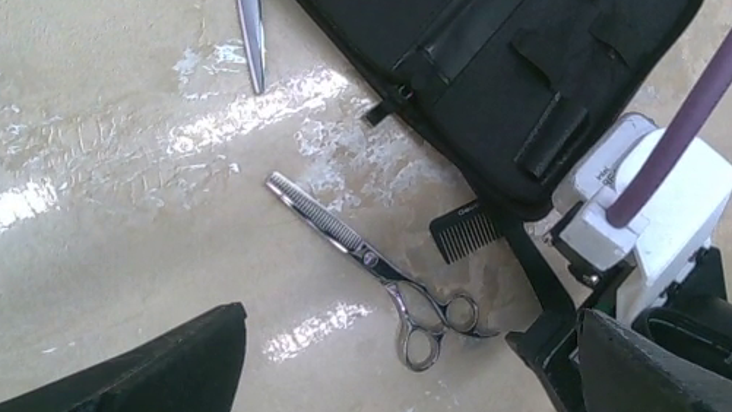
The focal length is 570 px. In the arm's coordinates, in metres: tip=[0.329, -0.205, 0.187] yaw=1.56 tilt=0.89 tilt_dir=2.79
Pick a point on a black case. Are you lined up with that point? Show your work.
Black case: pixel (507, 2)
Going straight down, the gripper lands at: (299, 262)
Error right in the picture ≈ 0.119 m
Error up in the picture ≈ 0.152 m
Picture right, in the arm's axes = (cos(yaw), sin(yaw)) = (cos(1.56), sin(1.56)) = (0.011, 1.000)
Picture up, in the arm's axes = (-sin(yaw), cos(yaw)) = (-1.000, 0.011)
Move = error right * picture right + error up * picture up = 0.119 * (0.011, 1.000) + 0.152 * (-1.000, 0.011) = (-0.151, 0.121) m
Target = tip + move = (0.329, -0.205) + (-0.151, 0.121) = (0.178, -0.084) m
Distance to move = sqrt((-0.151)^2 + 0.121^2) = 0.193 m
Lined up (within 0.02 m)? 0.193 >= 0.02, so no
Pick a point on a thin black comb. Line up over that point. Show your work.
Thin black comb: pixel (465, 231)
Going straight down, the gripper lands at: (299, 262)
Error right in the picture ≈ 0.099 m
Error up in the picture ≈ 0.016 m
Picture right, in the arm's axes = (cos(yaw), sin(yaw)) = (cos(1.56), sin(1.56)) = (0.011, 1.000)
Picture up, in the arm's axes = (-sin(yaw), cos(yaw)) = (-1.000, 0.011)
Move = error right * picture right + error up * picture up = 0.099 * (0.011, 1.000) + 0.016 * (-1.000, 0.011) = (-0.015, 0.099) m
Target = tip + move = (0.329, -0.205) + (-0.015, 0.099) = (0.314, -0.106) m
Distance to move = sqrt((-0.015)^2 + 0.099^2) = 0.100 m
Lined up already (within 0.02 m)? 0.100 >= 0.02, so no
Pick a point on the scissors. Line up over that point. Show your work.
Scissors: pixel (422, 330)
Going straight down, the gripper lands at: (299, 262)
Error right in the picture ≈ 0.071 m
Error up in the picture ≈ -0.042 m
Picture right, in the arm's axes = (cos(yaw), sin(yaw)) = (cos(1.56), sin(1.56)) = (0.011, 1.000)
Picture up, in the arm's axes = (-sin(yaw), cos(yaw)) = (-1.000, 0.011)
Move = error right * picture right + error up * picture up = 0.071 * (0.011, 1.000) + (-0.042) * (-1.000, 0.011) = (0.043, 0.071) m
Target = tip + move = (0.329, -0.205) + (0.043, 0.071) = (0.372, -0.134) m
Distance to move = sqrt(0.043^2 + 0.071^2) = 0.083 m
Lined up already (within 0.02 m)? 0.083 >= 0.02, so no
